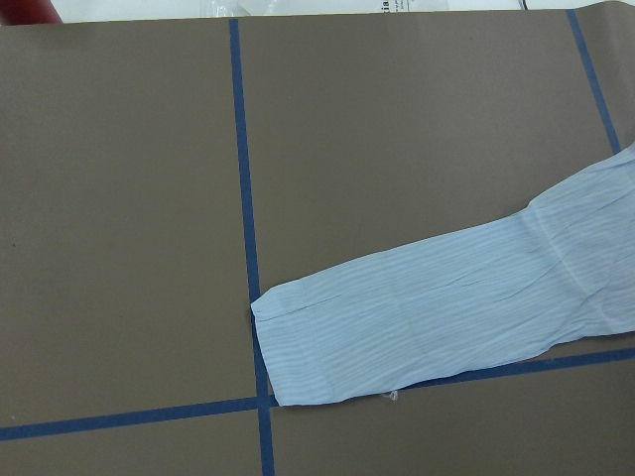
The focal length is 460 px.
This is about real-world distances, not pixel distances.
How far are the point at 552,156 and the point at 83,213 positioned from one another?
472 mm

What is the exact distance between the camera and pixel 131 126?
45.4cm

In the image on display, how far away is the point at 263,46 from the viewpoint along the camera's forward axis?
494mm

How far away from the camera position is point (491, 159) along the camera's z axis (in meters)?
0.480

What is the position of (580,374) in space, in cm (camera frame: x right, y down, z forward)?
(24.2, 12.3, 42.4)

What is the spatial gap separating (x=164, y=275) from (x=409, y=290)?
0.224m

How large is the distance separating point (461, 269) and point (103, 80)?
0.401 metres

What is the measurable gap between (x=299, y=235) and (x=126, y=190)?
168mm

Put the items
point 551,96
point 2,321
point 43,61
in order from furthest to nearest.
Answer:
point 551,96 > point 43,61 > point 2,321

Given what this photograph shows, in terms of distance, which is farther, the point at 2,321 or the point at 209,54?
the point at 209,54

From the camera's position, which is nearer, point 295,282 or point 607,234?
point 295,282

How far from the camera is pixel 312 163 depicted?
46.0cm

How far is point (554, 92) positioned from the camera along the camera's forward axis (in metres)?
0.512

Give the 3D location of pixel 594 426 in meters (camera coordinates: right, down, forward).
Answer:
(0.248, 0.167, 0.411)

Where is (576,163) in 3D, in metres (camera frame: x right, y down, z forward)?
(0.275, -0.082, 0.488)

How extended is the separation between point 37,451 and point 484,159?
0.484m

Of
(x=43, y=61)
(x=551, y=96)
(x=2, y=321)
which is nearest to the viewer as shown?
(x=2, y=321)

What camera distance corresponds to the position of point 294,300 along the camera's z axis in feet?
1.367

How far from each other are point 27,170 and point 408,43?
411 mm

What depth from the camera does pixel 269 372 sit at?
15.66 inches

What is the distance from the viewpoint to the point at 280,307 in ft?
1.349

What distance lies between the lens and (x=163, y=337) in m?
0.399

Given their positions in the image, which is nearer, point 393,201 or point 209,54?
point 393,201
